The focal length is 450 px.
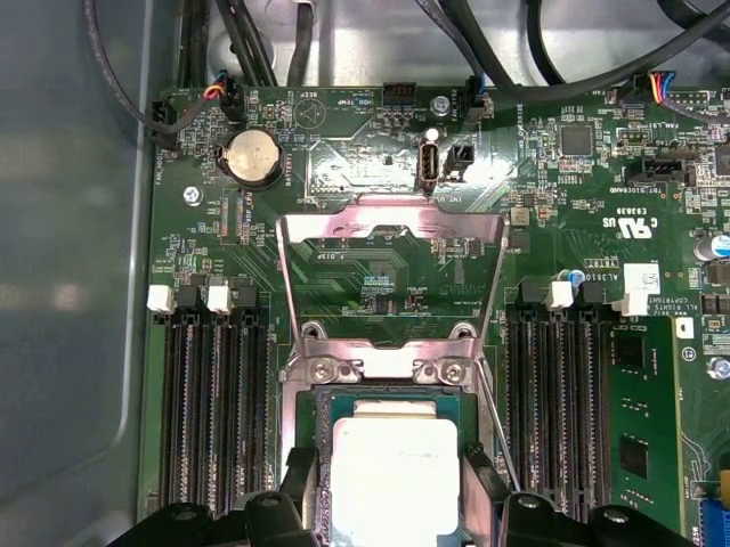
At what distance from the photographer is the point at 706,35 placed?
0.171 metres

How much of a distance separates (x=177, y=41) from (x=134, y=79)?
0.042 m

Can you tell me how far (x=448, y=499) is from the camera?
147mm

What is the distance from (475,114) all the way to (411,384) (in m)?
0.102

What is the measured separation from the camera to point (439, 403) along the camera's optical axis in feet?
0.515

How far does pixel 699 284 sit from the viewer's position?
0.166 meters

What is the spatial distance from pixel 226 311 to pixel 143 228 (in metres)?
0.049

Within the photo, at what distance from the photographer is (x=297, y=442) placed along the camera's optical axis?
162 mm

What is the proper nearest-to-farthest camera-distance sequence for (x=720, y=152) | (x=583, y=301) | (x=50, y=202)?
(x=50, y=202) → (x=583, y=301) → (x=720, y=152)

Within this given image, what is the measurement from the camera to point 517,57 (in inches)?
7.45

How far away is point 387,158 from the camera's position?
17.3cm

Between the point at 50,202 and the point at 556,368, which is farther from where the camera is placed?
the point at 556,368

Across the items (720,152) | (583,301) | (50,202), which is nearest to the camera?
(50,202)

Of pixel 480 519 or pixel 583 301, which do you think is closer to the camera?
pixel 480 519

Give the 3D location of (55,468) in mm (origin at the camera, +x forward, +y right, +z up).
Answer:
(125, -86, -53)

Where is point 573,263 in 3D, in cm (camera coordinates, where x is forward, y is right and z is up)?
(16.8, 7.8, 0.5)

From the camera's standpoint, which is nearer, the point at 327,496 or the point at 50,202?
the point at 50,202

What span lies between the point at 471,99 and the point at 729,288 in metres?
0.118

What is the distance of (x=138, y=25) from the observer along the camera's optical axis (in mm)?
167

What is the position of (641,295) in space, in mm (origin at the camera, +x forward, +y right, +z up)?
(145, 90, -6)

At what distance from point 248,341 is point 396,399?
57mm

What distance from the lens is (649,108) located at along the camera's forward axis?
173mm

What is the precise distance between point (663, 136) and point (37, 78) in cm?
20.7
